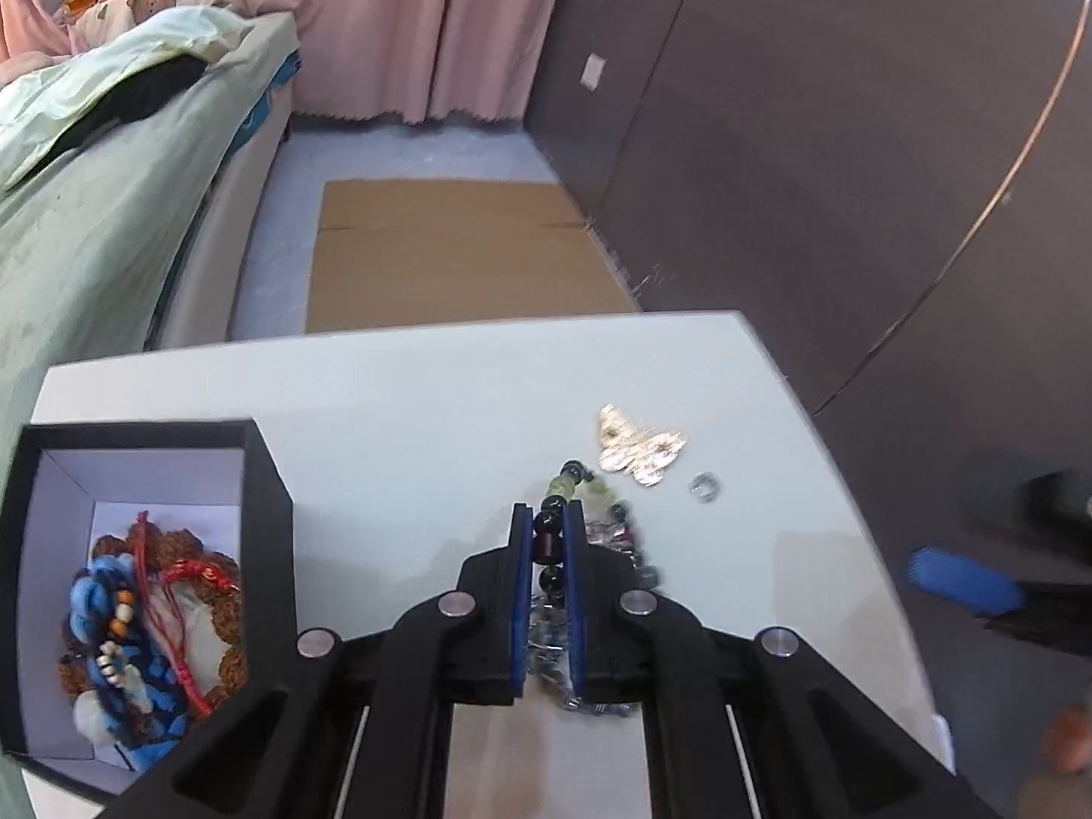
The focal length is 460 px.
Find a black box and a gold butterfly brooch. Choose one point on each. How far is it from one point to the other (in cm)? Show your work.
Black box: pixel (266, 482), depth ≈ 11.5 cm
Gold butterfly brooch: pixel (638, 447), depth ≈ 20.8 cm
Gap in the image plane ≈ 12.4 cm
Depth gap = 20.8 − 11.5 = 9.3 cm
Distance = √(gap in the image plane² + depth gap²) = √(12.4² + 9.3²) = 15.5 cm
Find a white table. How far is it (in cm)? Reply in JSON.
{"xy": [413, 423], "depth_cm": 19.1}
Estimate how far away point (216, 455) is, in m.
0.113
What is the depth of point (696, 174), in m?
0.774
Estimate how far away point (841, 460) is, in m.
0.566
